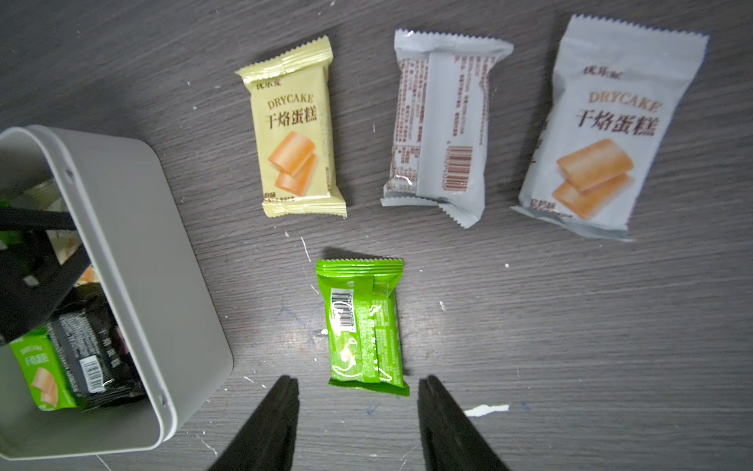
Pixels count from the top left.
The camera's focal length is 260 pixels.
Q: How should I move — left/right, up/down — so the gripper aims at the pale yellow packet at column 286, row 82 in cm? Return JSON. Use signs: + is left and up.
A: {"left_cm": 4.5, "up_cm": 9.4}
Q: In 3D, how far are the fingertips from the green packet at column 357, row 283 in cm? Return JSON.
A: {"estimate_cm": 7.3}
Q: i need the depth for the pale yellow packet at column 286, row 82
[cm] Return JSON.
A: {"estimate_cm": 14.5}
